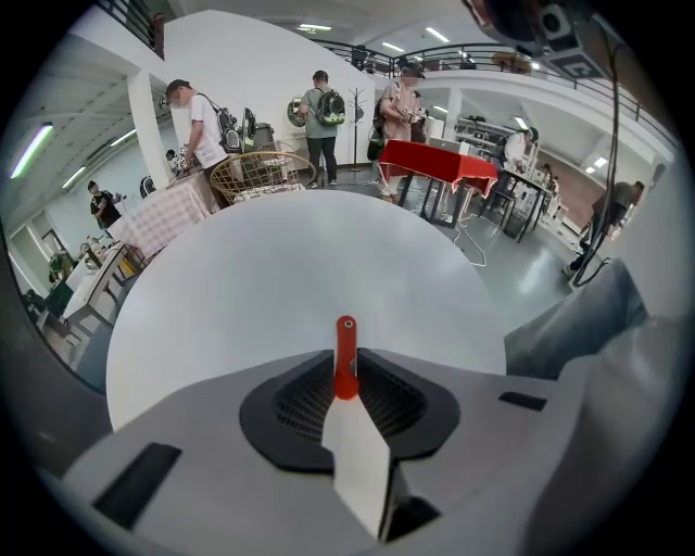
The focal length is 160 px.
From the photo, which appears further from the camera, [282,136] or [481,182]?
[282,136]

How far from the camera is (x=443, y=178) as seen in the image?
0.831 m

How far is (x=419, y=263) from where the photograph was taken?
190 mm

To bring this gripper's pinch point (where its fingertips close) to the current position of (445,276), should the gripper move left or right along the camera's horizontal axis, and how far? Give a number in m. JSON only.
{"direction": "right", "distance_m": 0.110}

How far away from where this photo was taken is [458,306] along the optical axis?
149 mm

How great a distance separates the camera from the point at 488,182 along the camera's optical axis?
1.014 meters

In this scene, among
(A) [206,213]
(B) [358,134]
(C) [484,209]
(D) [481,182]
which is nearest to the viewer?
(A) [206,213]

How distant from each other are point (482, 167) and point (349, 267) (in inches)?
54.98

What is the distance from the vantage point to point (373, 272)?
0.604 ft

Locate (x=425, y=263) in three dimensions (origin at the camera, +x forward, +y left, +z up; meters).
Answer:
(0.190, -0.098, 0.012)

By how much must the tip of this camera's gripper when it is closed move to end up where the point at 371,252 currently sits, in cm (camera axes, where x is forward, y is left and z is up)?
(9.4, -2.5, 7.9)

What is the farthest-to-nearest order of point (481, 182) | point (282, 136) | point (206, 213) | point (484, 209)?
point (282, 136)
point (484, 209)
point (481, 182)
point (206, 213)

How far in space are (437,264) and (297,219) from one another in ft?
0.700

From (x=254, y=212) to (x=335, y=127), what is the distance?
92.21 inches

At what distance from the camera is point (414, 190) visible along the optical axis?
2127 millimetres

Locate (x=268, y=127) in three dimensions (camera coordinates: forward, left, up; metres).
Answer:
(1.666, 1.046, 1.985)

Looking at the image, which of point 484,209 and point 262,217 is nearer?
point 262,217

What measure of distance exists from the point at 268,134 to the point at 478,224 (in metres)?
2.879

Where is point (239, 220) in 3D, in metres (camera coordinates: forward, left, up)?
(0.248, 0.184, 0.090)

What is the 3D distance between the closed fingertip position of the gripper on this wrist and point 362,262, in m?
0.107

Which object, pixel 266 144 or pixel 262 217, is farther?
pixel 266 144

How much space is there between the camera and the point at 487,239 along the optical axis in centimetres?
127.2

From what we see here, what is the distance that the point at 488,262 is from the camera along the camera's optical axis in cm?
103.9

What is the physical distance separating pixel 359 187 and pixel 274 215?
7.531ft

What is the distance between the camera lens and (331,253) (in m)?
0.202

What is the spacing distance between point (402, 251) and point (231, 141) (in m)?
1.483
